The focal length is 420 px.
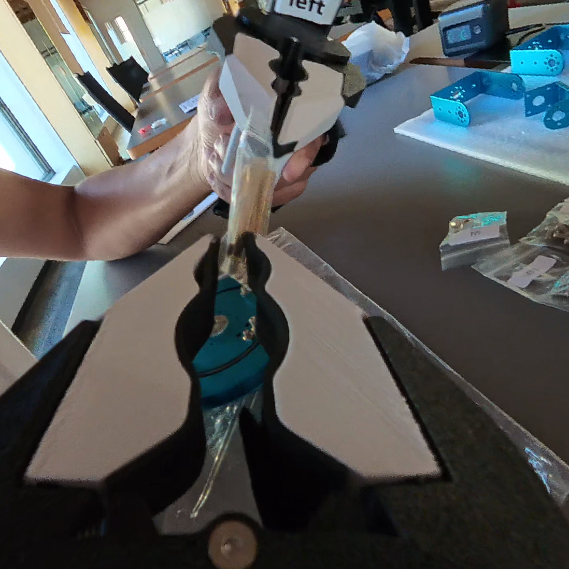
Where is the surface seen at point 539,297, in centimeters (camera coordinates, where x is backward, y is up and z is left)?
(-24.6, -0.7, -13.6)

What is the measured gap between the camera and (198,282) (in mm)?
106

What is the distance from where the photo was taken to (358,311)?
100mm

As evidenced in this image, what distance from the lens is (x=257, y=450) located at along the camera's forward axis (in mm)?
231

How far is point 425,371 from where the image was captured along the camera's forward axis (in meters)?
0.085

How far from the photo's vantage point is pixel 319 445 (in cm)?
6.9

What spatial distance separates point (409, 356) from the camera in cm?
8.8

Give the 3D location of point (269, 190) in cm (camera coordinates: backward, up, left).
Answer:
(-14.8, 3.3, 0.6)

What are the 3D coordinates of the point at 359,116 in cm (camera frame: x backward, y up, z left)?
(-59.7, 23.5, -10.0)

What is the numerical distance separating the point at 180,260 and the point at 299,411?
0.057 meters

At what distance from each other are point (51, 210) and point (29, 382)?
45.6 centimetres

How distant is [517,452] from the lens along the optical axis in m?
0.072

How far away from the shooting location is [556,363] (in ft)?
0.701

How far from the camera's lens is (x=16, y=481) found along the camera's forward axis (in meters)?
0.059
